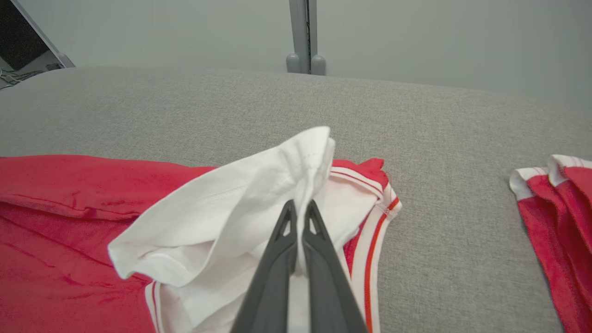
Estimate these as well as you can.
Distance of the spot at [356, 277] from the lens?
~14.8 centimeters
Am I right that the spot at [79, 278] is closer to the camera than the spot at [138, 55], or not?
yes
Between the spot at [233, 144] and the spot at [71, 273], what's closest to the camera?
the spot at [71, 273]
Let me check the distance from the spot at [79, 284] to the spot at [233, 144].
~16.0 centimeters
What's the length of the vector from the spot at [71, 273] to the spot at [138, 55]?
~87.1 centimeters
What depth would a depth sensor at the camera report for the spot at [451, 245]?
~16.0 centimeters
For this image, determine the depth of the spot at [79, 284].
~15.3 centimeters
